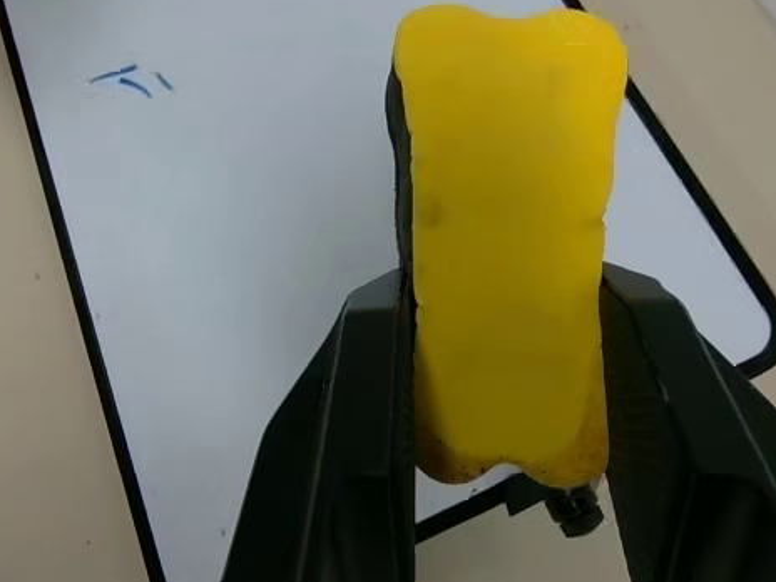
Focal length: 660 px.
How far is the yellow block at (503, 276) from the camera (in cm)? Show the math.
True span ≈ 5.9 cm
Edge pixels: (498, 462), (512, 21)
Apparent span = √((512 - 498)² + (462 - 21)²) = 441 px
Depth = focal length · true span / apparent span = 660 · 5.9 / 441 = 8.8 cm
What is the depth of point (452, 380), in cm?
8.3
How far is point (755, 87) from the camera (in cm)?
23.3
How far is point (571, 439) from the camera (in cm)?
8.2
